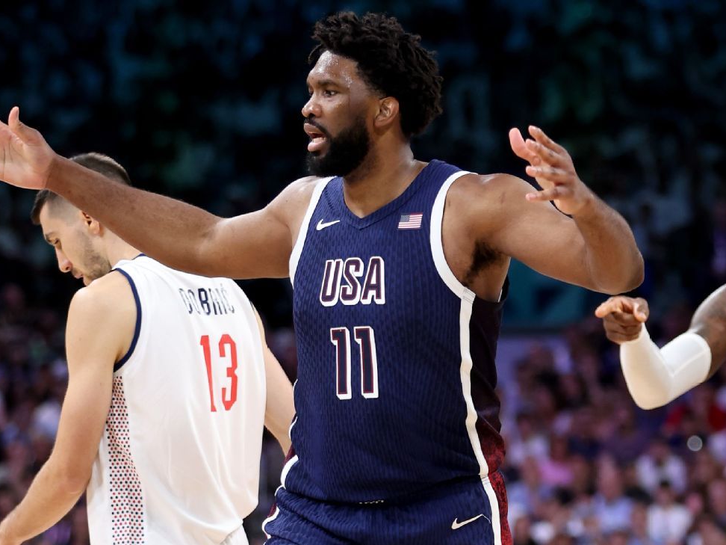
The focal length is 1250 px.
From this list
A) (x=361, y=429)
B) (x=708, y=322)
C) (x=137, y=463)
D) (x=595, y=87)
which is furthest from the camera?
(x=595, y=87)

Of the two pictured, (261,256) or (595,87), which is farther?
(595,87)

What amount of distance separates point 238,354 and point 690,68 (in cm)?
993

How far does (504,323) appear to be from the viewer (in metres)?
12.3

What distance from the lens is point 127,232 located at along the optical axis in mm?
3933

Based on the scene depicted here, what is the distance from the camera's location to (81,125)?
1459 centimetres

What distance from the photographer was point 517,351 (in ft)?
38.4

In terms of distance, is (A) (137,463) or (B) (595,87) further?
(B) (595,87)

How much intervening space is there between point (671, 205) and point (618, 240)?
955 centimetres

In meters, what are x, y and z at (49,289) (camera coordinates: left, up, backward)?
(3.37, -0.19, -13.48)

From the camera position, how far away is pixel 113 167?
4665 mm

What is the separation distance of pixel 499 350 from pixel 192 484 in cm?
761

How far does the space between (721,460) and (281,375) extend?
221 inches

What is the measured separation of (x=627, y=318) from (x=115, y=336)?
1.68 meters

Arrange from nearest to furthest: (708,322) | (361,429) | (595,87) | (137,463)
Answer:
(361,429)
(137,463)
(708,322)
(595,87)

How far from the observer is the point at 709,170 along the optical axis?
12.6 meters

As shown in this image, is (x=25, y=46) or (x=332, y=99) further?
(x=25, y=46)

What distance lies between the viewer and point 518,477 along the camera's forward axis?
33.3 ft

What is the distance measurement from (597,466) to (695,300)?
2.55m

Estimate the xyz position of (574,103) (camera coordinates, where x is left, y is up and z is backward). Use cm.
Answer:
(-225, 180, -1333)

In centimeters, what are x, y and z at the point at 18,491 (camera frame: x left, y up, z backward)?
(287, -182, -1041)

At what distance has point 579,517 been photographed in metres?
9.34

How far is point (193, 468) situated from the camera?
14.1 ft
